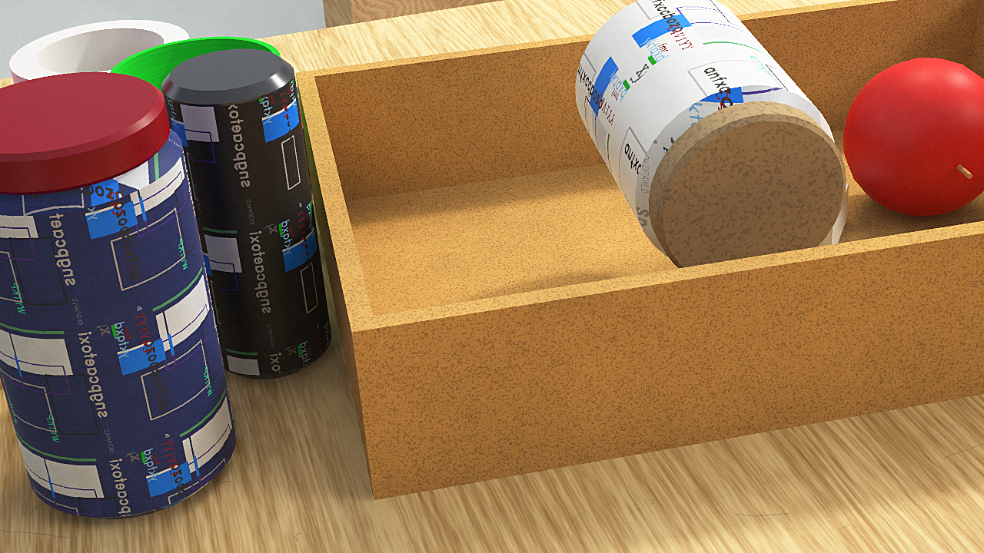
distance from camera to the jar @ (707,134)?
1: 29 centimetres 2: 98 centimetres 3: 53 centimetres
3
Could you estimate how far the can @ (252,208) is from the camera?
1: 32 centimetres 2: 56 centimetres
2
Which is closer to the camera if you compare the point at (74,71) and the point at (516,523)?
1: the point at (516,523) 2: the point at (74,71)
1
